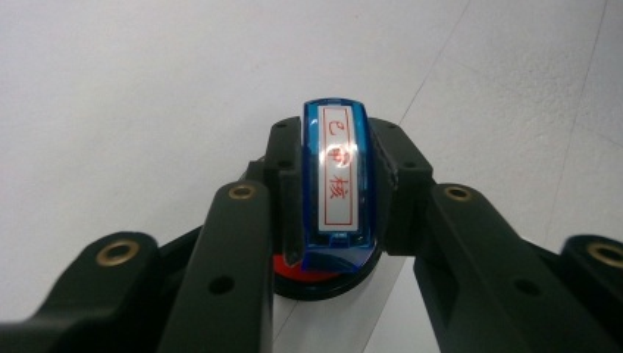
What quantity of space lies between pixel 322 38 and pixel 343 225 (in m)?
0.151

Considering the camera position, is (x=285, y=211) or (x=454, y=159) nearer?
(x=285, y=211)

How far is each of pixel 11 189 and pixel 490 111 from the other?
0.249 m

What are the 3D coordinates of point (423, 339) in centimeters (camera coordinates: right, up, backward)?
(4.7, -6.8, -13.2)

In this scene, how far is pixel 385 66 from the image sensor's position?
19.5 centimetres

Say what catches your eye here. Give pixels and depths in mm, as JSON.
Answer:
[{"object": "blue stamp", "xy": [337, 189], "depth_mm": 84}]

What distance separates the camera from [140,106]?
0.540 feet

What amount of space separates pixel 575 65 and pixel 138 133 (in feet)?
0.911

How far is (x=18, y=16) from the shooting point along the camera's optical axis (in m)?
0.180

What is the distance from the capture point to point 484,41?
21.5cm

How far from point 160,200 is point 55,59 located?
0.105 metres

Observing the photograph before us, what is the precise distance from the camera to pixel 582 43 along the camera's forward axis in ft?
0.743

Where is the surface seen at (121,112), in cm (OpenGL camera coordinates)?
(-9.7, 3.3, -16.2)

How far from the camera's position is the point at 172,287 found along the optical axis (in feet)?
0.208

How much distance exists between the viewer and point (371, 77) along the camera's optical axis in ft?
0.624

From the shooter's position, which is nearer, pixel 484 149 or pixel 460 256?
pixel 460 256

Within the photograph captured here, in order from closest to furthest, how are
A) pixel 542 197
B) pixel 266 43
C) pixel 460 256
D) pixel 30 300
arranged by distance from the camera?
pixel 460 256
pixel 30 300
pixel 542 197
pixel 266 43

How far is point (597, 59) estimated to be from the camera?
8.69 inches
